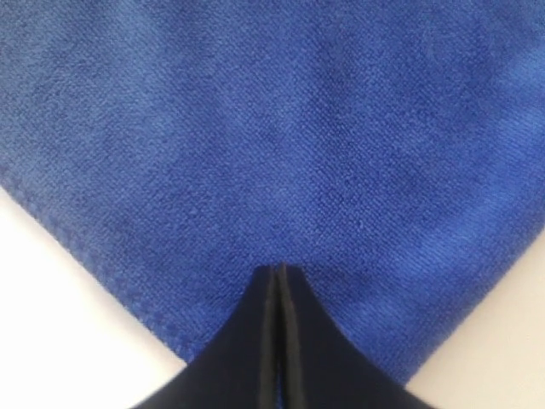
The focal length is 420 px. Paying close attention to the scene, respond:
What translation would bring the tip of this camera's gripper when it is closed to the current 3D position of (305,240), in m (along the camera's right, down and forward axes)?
(0.008, -0.016, 0.003)

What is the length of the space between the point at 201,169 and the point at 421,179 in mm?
67

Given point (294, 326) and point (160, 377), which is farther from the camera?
point (160, 377)

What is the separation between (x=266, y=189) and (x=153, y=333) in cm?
5.2

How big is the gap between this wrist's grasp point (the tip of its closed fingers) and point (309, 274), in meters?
0.011

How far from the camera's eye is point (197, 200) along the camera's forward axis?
0.403 feet

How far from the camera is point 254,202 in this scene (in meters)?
0.124

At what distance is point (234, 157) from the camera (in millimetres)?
126

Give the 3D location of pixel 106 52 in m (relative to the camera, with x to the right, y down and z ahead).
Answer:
(-0.050, -0.040, 0.128)

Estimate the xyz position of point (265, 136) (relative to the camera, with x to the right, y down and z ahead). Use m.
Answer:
(-0.002, -0.015, 0.127)

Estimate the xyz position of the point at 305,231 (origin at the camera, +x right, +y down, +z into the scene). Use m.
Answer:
(0.010, 0.013, 0.123)

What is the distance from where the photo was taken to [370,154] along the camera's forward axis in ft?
0.420

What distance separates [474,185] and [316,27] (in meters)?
0.069

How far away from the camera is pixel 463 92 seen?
0.438 ft

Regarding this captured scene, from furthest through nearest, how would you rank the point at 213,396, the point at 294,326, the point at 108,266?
1. the point at 108,266
2. the point at 294,326
3. the point at 213,396

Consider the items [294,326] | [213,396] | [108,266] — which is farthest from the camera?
[108,266]

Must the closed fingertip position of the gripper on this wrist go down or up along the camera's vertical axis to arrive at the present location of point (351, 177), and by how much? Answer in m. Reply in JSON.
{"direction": "up", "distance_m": 0.034}

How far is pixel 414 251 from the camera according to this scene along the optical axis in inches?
4.86

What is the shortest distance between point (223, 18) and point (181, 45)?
0.051ft

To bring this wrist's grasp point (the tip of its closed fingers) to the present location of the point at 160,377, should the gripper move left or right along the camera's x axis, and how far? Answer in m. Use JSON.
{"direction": "left", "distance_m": 0.034}

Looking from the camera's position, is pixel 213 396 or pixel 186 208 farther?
pixel 186 208

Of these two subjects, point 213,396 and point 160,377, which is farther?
point 160,377

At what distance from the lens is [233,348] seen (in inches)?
3.01

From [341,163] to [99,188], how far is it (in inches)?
2.82

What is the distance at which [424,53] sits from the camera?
13.3 centimetres

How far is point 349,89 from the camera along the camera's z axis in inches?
5.13
